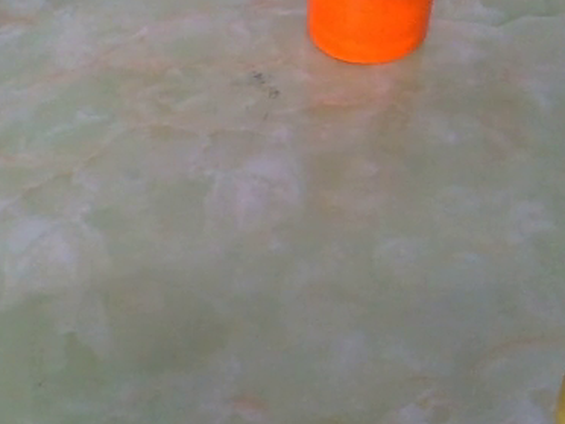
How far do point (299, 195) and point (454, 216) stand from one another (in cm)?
5.2

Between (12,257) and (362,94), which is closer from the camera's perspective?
(12,257)

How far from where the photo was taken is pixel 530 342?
17.4cm

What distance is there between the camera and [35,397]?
16.5 cm

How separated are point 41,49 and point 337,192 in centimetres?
15.5

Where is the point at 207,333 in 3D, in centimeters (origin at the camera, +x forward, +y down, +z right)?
(17.6, 3.5, -2.2)

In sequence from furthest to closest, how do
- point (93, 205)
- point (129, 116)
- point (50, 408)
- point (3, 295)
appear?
point (129, 116) → point (93, 205) → point (3, 295) → point (50, 408)

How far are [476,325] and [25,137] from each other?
17.6cm

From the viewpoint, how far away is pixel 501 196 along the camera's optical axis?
0.205 m

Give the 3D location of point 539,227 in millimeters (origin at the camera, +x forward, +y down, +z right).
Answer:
(198, 5, 84)

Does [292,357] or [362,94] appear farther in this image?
[362,94]

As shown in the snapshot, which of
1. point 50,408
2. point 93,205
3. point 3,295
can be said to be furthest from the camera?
point 93,205

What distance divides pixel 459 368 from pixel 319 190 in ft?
0.240

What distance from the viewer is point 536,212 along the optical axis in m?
0.201

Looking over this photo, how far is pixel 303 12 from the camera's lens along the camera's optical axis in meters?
0.272

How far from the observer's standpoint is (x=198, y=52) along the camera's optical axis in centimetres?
25.6

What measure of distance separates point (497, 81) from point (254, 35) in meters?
0.105

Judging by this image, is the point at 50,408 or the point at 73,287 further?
the point at 73,287

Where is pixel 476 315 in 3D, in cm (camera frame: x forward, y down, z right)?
(17.9, 3.0, 5.7)

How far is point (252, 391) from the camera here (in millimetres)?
166

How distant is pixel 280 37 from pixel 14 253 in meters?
0.144

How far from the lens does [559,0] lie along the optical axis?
274 mm

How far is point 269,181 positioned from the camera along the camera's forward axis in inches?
8.29
